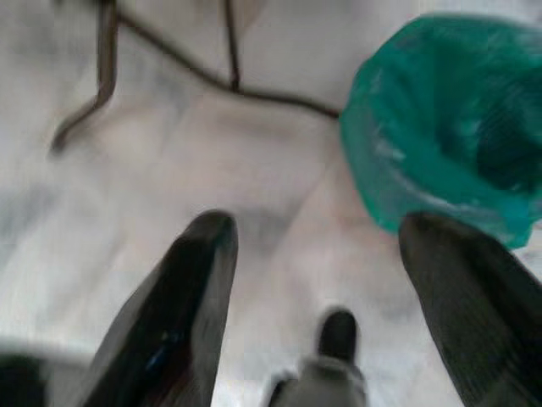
(1) Say the depth of the green bin @ 449,127. Use cm. Answer in JSON.
Solution: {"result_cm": 51}
(2) Say the depth of the surface at 35,292. Use cm. Answer in JSON.
Solution: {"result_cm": 69}
(3) Say the depth of the surface at 318,209. Use cm. Answer in JSON.
Solution: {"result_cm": 66}
(4) Say the depth of the surface at 395,64. Use cm. Answer in JSON.
Solution: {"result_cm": 42}
(5) Say the depth of the surface at 417,358. Use cm. Answer in JSON.
Solution: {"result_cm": 59}
(6) Say the depth of the surface at 260,294. Use cm. Answer in JSON.
Solution: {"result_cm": 64}
